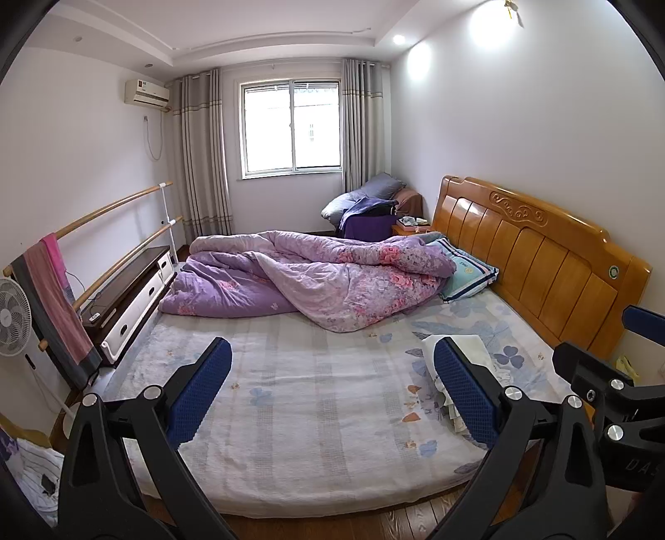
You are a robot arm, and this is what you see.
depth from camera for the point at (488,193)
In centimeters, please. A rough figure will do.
144 centimeters
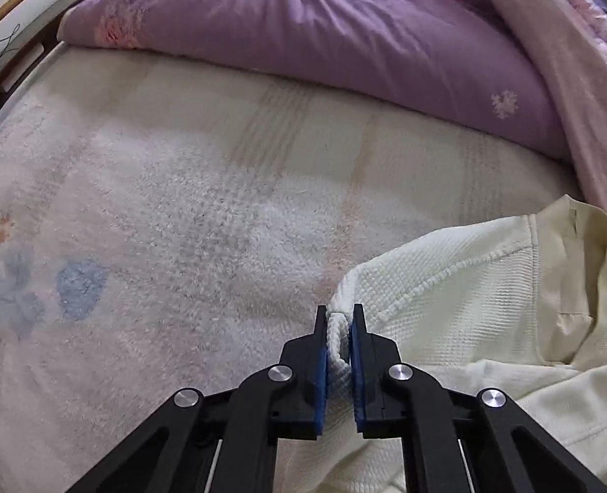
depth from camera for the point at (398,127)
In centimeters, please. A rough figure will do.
28 centimeters
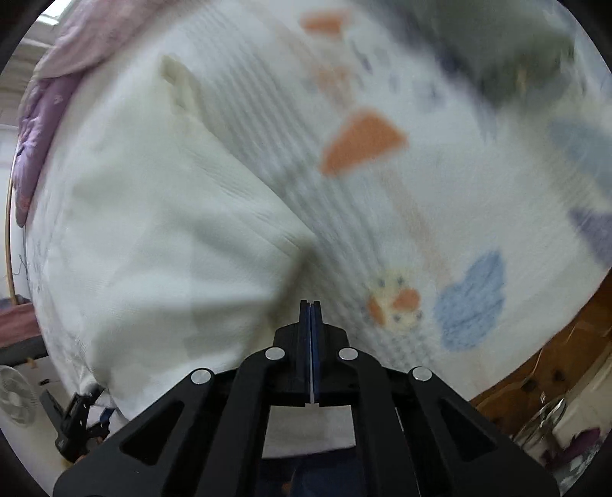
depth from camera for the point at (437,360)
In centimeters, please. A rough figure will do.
16 centimeters
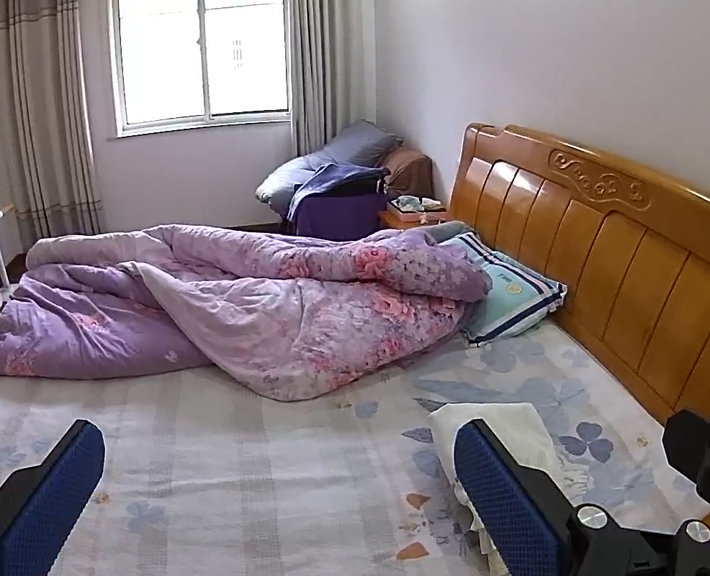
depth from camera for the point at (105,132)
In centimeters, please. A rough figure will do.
296 centimeters
